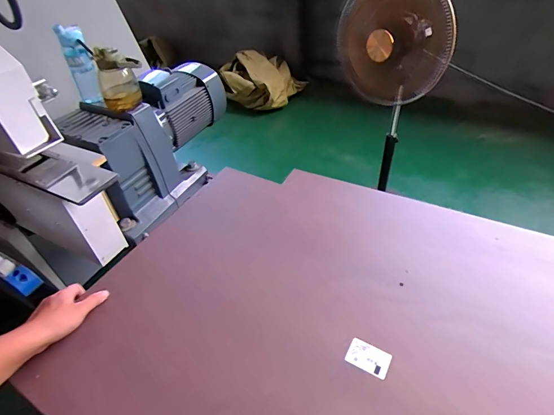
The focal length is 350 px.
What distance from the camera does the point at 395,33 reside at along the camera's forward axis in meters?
1.381

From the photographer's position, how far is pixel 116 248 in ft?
3.586

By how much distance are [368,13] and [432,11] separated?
9.87 inches

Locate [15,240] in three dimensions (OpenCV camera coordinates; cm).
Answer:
(-98.0, 12.4, 130.1)

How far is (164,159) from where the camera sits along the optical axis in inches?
51.92

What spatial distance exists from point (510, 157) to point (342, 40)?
1.443m

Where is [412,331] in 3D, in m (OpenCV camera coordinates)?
(0.211, 0.195, 0.543)

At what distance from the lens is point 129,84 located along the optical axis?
1247 millimetres

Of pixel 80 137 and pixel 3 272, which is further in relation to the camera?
pixel 80 137

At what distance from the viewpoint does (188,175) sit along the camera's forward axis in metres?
1.458

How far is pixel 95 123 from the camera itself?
1211mm

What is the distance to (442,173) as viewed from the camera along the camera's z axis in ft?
7.165

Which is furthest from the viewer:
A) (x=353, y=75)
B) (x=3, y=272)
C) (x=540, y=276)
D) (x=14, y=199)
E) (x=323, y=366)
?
(x=353, y=75)

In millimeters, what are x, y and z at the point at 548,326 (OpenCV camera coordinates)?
(409, 180, 524)

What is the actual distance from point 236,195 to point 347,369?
494 millimetres

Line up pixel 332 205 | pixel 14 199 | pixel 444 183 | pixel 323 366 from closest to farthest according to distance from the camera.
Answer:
pixel 323 366 < pixel 332 205 < pixel 14 199 < pixel 444 183

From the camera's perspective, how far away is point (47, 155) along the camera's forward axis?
1.007 meters

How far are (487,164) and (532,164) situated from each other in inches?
15.56

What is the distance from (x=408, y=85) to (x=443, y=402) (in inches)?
54.71

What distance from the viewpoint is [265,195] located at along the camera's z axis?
0.882m

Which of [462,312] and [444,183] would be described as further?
[444,183]

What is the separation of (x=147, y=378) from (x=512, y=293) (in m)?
0.611

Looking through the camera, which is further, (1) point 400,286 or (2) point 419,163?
(2) point 419,163
